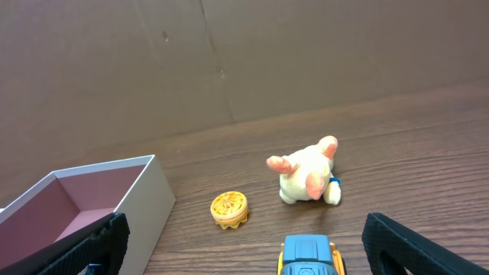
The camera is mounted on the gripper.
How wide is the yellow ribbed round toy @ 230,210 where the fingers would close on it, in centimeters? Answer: 4.7
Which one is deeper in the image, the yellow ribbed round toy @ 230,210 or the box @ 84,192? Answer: box
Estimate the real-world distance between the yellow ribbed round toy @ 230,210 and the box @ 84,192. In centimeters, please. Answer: 27.5
